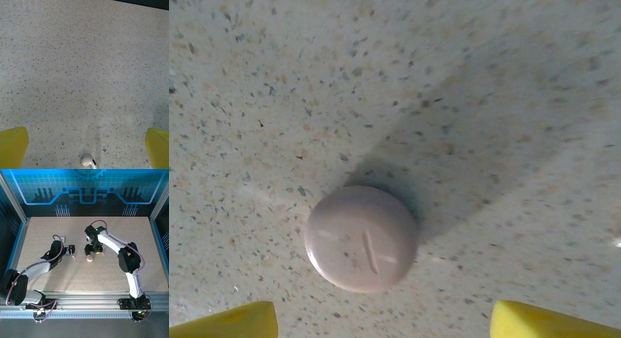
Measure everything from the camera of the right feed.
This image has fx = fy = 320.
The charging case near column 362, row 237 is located 40 millimeters from the end effector's fingertips.
